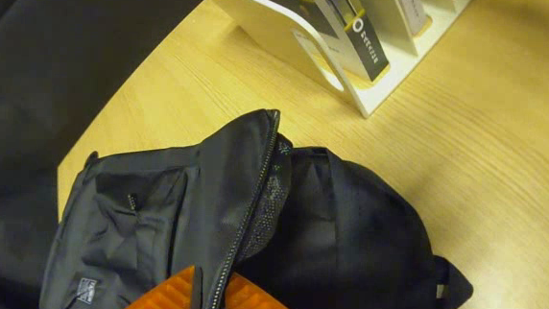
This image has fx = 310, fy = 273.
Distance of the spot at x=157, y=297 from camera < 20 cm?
Yes
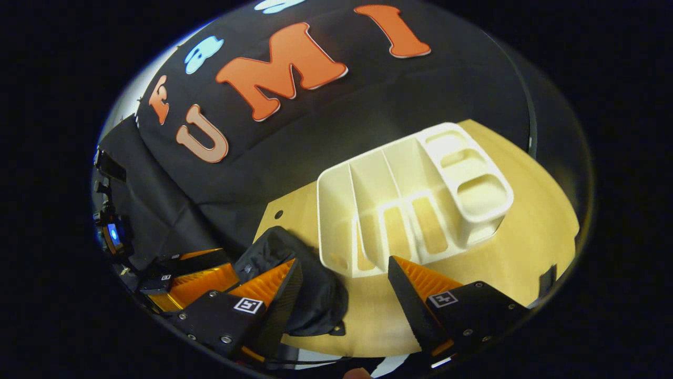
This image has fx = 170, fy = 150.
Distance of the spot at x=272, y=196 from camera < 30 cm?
No
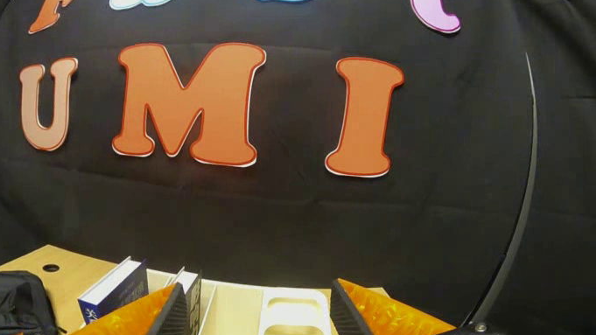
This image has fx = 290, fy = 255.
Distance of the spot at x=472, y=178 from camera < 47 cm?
No
